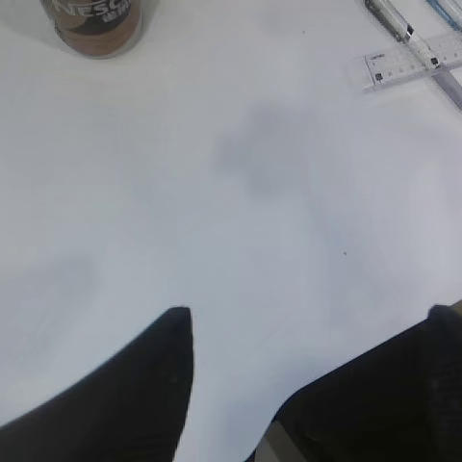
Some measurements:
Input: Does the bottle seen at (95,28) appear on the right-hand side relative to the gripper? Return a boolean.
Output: false
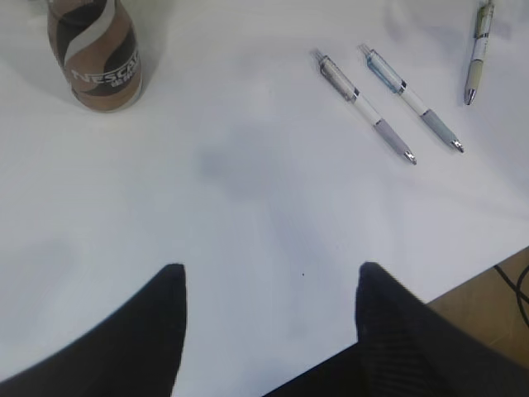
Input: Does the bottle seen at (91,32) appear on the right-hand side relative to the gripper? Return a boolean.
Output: false
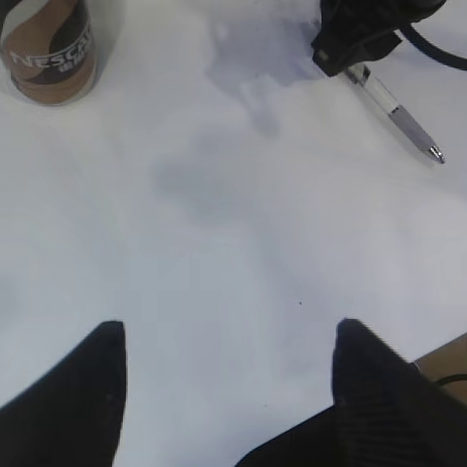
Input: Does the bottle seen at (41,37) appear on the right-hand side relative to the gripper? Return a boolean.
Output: false
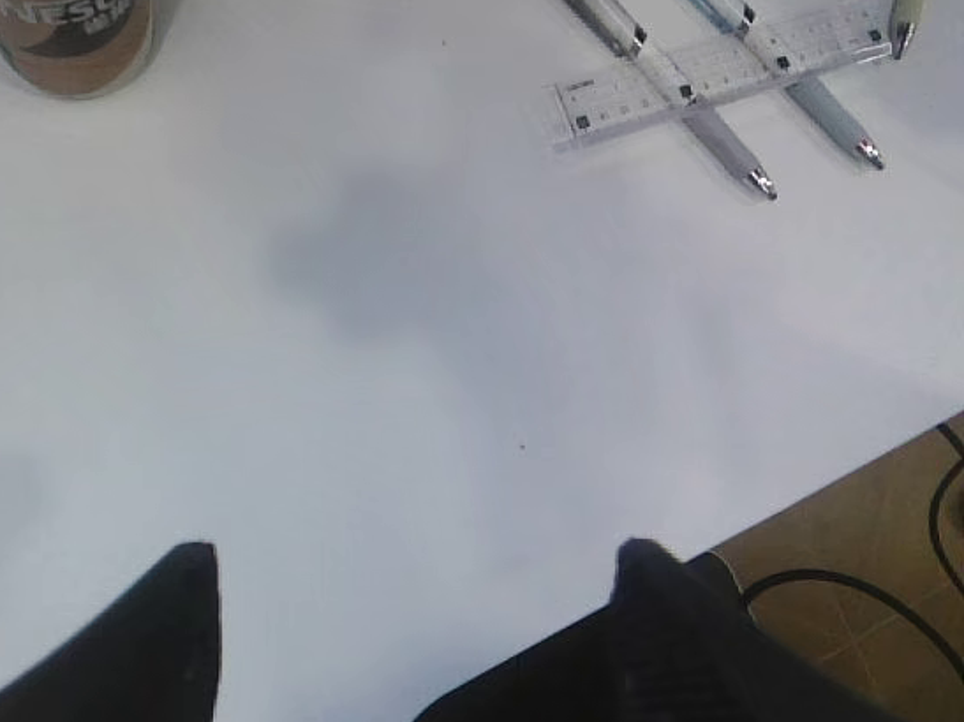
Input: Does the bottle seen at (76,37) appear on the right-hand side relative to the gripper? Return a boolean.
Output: false
